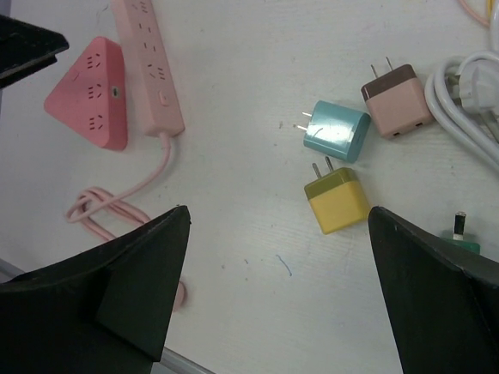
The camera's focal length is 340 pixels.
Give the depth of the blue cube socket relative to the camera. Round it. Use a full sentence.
Seen from the camera, the blue cube socket lies at a depth of 27 centimeters.

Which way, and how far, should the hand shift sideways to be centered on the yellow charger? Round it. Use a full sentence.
With respect to the gripper tips, the lateral displacement of the yellow charger is 5 centimeters to the right.

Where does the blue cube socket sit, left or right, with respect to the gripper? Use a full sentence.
From the hand's current position, the blue cube socket is to the right.

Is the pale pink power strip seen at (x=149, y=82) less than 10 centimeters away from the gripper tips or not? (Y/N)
N

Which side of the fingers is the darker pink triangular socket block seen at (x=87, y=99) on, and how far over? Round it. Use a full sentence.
To line the gripper up with the darker pink triangular socket block seen at (x=87, y=99), it needs to move 25 centimeters to the left.

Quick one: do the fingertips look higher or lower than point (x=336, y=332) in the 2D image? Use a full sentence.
In the 2D image, the fingertips appear higher than point (x=336, y=332).

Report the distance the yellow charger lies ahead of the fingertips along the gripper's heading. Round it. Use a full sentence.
The axial distance from the jaws to the yellow charger is 8 centimeters.

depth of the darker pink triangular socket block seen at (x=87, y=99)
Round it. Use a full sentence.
The darker pink triangular socket block seen at (x=87, y=99) appears at a camera distance of 44 centimeters.

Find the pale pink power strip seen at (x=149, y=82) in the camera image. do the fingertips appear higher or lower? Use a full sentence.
In the camera image, the fingertips appear lower than the pale pink power strip seen at (x=149, y=82).

